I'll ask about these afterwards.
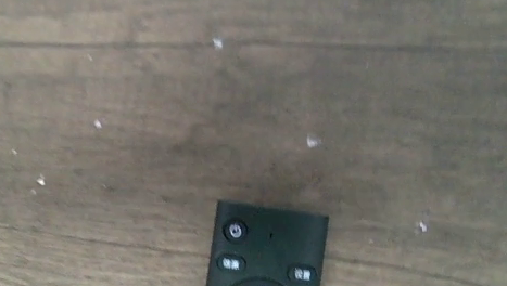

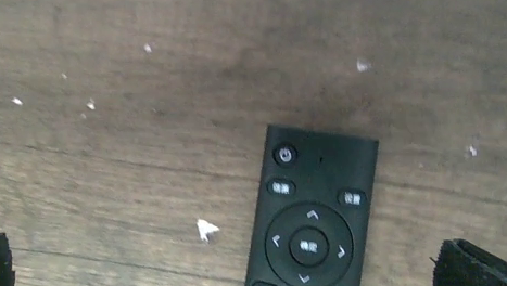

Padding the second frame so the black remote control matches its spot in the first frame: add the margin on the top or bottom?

top

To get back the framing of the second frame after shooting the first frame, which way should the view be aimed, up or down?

down

